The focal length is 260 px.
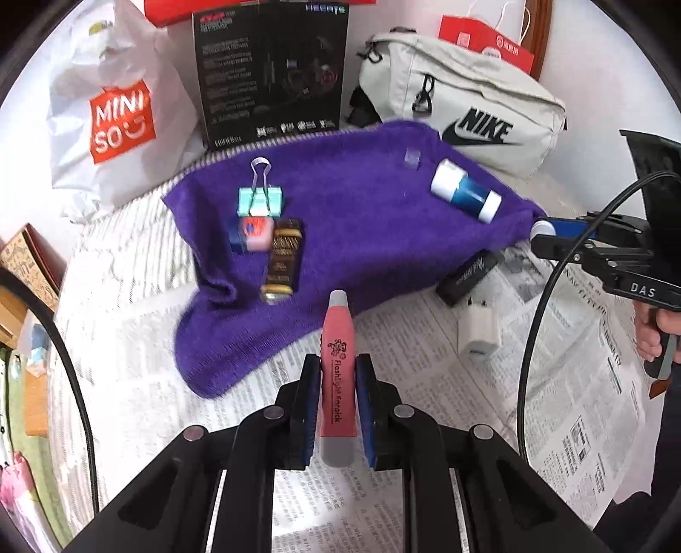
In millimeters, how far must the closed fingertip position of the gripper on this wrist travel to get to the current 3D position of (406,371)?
57

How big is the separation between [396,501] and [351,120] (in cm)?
51.5

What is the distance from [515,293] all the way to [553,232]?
0.237 feet

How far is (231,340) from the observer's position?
131 mm

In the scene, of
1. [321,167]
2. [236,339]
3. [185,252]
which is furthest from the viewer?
[321,167]

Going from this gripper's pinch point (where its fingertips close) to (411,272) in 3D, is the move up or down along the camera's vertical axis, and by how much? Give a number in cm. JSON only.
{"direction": "up", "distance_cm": 5.0}

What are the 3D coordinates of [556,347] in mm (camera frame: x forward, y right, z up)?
(167, 196, -47)

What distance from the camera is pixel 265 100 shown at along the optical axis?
0.286 metres

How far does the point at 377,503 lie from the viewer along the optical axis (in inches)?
4.34

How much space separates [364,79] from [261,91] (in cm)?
18.4

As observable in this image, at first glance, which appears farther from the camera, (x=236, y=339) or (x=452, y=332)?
(x=452, y=332)

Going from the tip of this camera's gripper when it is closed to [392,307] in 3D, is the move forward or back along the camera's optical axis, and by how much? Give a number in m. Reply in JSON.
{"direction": "forward", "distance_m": 0.058}

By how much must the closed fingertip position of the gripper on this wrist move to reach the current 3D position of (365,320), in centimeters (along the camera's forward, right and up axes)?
(5.2, 2.1, 1.7)

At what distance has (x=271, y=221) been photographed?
0.669 ft

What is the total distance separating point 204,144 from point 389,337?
37.3 centimetres

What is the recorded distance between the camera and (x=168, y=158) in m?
0.253

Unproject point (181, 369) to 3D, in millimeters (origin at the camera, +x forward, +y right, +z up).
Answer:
(131, -91, -44)

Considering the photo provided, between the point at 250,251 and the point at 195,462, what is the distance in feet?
0.560

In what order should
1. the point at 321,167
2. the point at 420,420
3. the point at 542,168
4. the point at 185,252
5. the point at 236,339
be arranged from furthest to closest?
1. the point at 542,168
2. the point at 321,167
3. the point at 185,252
4. the point at 236,339
5. the point at 420,420

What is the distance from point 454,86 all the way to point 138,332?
48.2 centimetres

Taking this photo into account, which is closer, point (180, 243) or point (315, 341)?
point (315, 341)

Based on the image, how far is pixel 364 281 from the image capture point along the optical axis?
15.7 centimetres

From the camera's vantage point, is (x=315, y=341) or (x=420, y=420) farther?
(x=315, y=341)

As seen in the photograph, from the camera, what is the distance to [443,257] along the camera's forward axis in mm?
177

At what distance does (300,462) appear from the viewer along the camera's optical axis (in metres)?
0.066

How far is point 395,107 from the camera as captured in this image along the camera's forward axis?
1.025 ft

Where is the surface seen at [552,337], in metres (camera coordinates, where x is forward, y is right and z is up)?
(0.174, 0.195, -0.038)
